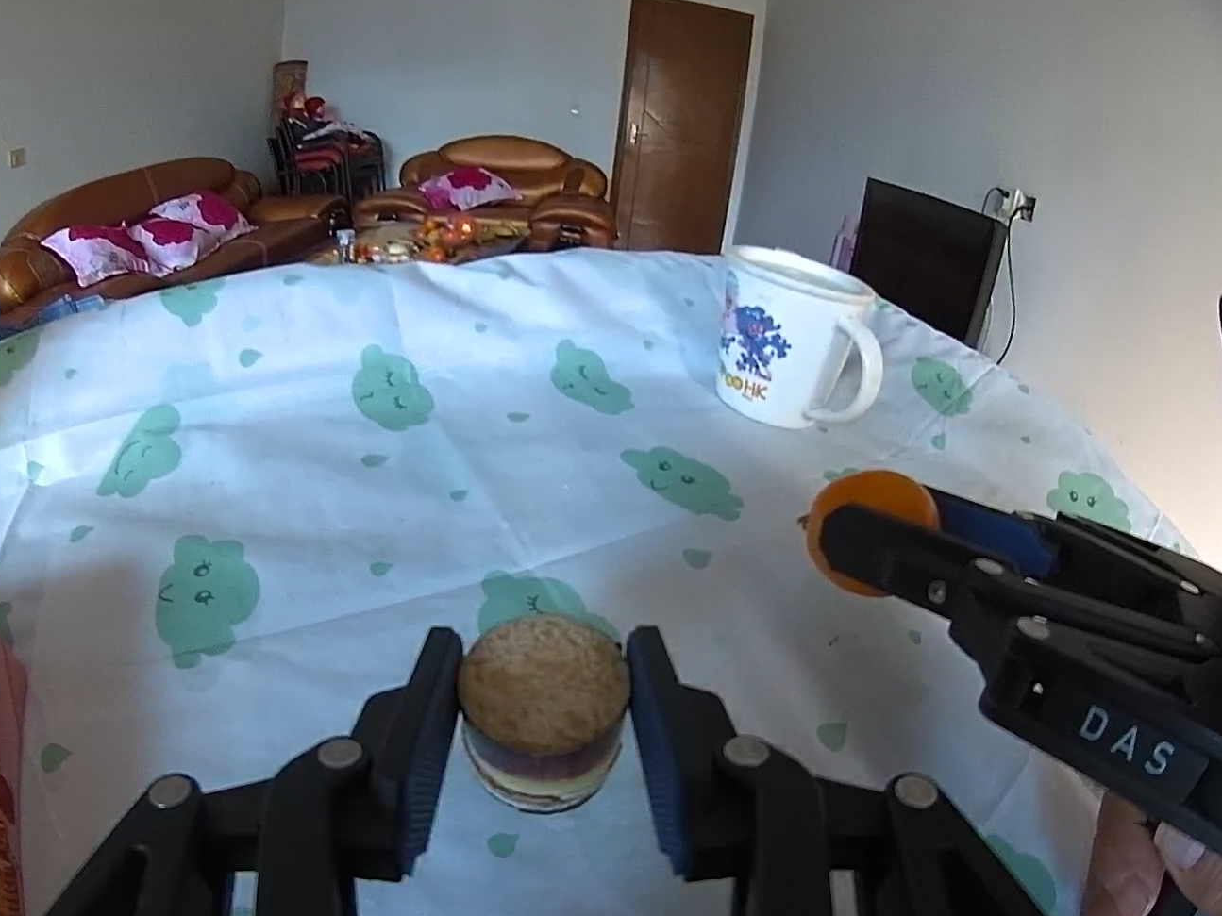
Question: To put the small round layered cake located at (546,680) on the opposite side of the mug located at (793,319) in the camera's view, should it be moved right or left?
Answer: right

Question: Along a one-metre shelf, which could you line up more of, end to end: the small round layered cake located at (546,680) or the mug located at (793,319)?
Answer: the small round layered cake

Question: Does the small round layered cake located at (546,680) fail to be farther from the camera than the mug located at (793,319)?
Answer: yes

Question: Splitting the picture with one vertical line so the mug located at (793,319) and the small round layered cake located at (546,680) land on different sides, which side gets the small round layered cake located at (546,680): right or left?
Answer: left

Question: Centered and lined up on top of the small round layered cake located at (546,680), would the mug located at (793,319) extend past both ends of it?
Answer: yes

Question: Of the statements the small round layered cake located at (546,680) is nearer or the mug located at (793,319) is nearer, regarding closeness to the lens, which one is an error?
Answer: the mug is nearer

